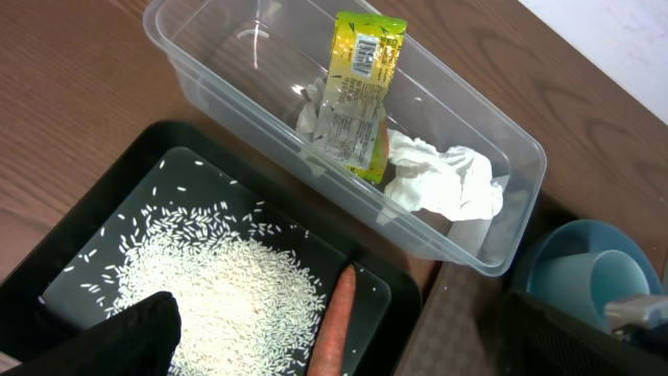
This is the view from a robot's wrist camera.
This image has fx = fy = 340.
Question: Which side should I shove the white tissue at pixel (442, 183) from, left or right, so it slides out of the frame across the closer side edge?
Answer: left

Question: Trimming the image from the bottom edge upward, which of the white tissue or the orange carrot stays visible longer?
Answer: the white tissue

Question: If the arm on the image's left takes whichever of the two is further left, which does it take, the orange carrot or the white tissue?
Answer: the orange carrot

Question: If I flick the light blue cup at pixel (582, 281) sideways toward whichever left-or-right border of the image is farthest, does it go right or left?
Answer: left

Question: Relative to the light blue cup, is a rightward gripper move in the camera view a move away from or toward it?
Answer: toward

